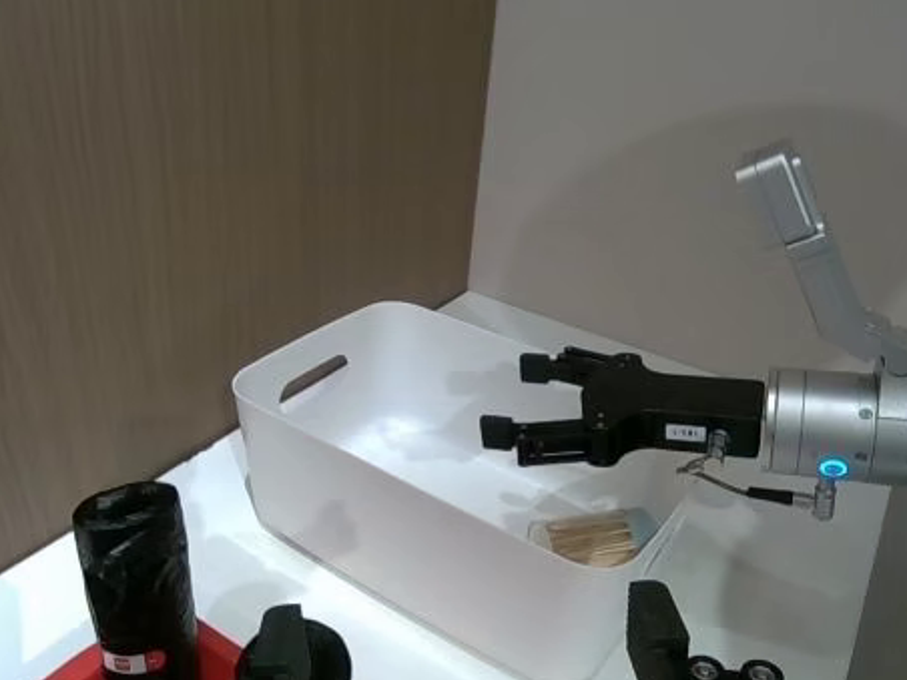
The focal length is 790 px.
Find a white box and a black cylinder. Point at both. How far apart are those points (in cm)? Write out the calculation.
White box: at (372, 470), depth ~ 47.0 cm
Black cylinder: at (131, 530), depth ~ 34.2 cm
Offset across the image ~ 9.5 cm
Depth offset = 47.0 - 34.2 = 12.8 cm
Total distance = sqrt(offset across the image**2 + depth offset**2) = sqrt(9.5**2 + 12.8**2) = 15.9 cm
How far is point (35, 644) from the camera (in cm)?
48.4
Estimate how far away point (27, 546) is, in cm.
54.4
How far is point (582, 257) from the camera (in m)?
0.859
